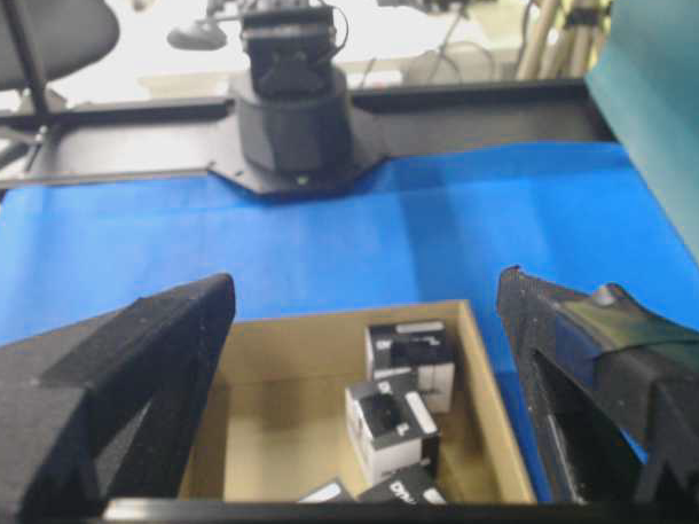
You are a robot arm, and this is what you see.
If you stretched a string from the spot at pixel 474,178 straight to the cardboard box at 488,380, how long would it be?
around 0.357 m
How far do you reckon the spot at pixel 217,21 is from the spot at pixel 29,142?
around 0.455 m
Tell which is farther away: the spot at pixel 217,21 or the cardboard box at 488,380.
the spot at pixel 217,21
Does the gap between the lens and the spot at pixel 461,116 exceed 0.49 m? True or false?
true
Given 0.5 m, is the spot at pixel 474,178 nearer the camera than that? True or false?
false
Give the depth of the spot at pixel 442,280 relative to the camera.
around 0.687 m
